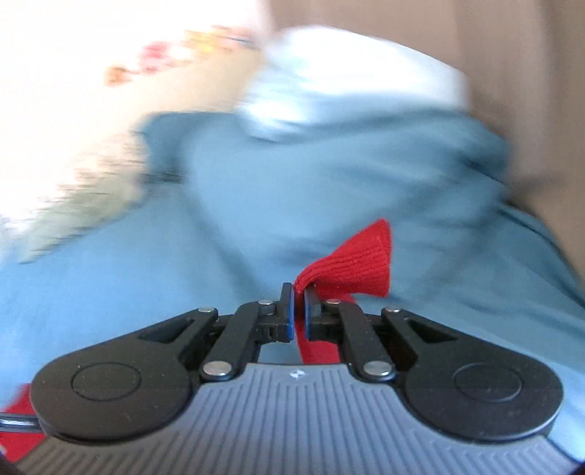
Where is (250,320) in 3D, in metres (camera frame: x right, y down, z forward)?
(-0.016, 0.029, 0.086)

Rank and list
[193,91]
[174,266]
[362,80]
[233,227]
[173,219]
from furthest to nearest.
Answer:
[193,91] > [173,219] > [174,266] > [233,227] > [362,80]

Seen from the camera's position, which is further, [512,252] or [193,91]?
[193,91]

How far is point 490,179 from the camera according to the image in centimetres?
36.0

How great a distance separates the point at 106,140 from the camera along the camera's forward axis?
101.0cm

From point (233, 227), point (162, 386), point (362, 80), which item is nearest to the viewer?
point (162, 386)

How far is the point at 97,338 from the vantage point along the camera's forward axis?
35.9cm

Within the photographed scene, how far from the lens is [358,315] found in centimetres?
8.7

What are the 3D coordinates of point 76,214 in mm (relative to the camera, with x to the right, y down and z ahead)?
(-875, -73, 814)

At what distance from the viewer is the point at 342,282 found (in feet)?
0.43

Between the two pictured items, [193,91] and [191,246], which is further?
[193,91]

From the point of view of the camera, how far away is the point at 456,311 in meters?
0.28

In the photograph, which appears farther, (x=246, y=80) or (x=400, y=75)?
(x=246, y=80)

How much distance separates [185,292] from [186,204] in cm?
49.6

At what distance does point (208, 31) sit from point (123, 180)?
0.88 m

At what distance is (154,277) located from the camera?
1.657 ft

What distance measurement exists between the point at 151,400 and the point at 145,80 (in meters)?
1.44

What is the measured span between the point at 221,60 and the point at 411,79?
1.20 meters

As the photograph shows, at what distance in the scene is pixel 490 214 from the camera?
36.0 cm

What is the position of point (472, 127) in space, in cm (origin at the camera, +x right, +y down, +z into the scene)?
(26.3, -15.9, 32.4)

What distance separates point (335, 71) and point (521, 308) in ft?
1.26

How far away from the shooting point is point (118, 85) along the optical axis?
0.97 meters

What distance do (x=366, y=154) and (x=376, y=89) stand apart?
8.7cm
